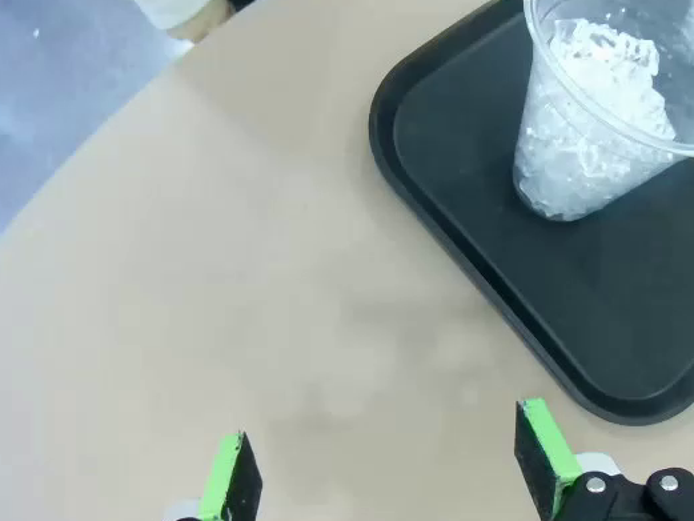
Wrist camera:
depth from camera for pixel <5, 203>
Measure in mm. 1448
Which is at a greater distance from the camera, pixel <416, 137> or pixel <589, 412>? pixel <416, 137>
What's the 3D distance pixel <303, 247> to pixel <5, 203> in mm? 1703
